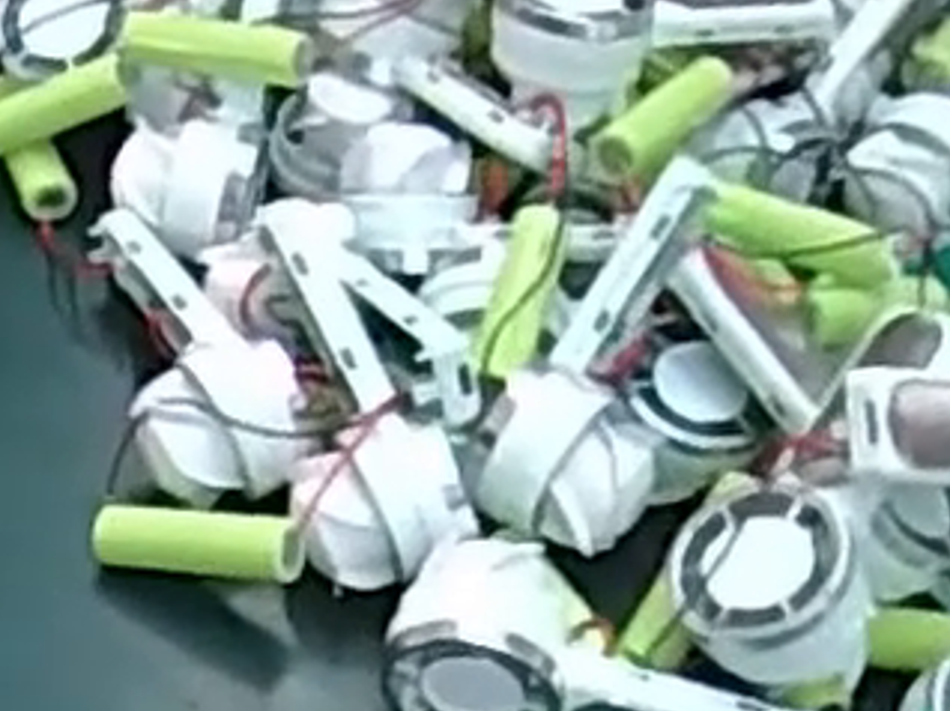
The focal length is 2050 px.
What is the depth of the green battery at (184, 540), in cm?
47.1
